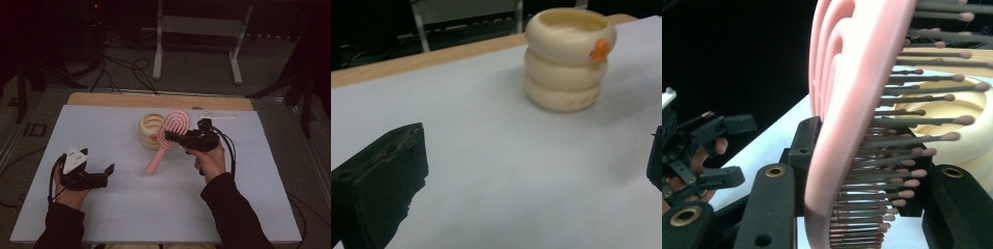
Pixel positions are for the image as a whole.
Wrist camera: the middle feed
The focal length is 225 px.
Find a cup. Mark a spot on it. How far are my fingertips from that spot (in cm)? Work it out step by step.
Where the fingertips would meet: pixel (535, 139), depth ≈ 11.4 cm
Cup: pixel (568, 62), depth ≈ 23.9 cm
Ahead = object depth − fingertip depth = 23.9 − 11.4 = 12.5 cm
Right of the fingertips ≈ 4.6 cm
Down from the fingertips ≈ -7.3 cm
Straight-line distance = √(ahead² + right² + down²) = √(12.5² + 4.6² + (-7.3)²) = 15.2 cm
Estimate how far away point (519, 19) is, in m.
1.802
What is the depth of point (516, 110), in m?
0.291
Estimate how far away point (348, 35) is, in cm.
152.5
